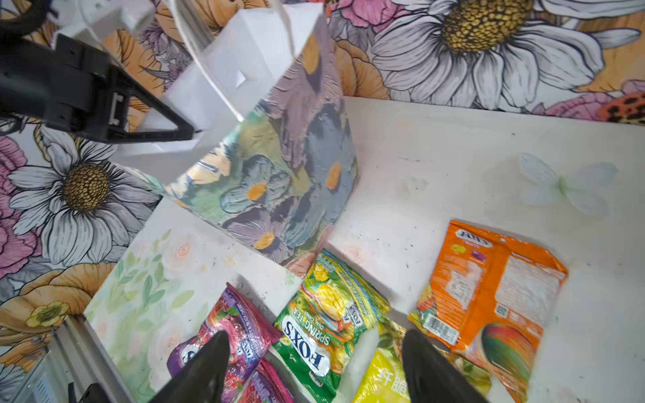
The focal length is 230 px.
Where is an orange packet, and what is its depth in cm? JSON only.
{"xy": [487, 301], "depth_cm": 26.7}
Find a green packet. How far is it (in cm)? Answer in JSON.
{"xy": [337, 305], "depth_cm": 32.0}
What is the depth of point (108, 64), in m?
0.192
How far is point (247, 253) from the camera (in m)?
0.439
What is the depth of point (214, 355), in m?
0.080
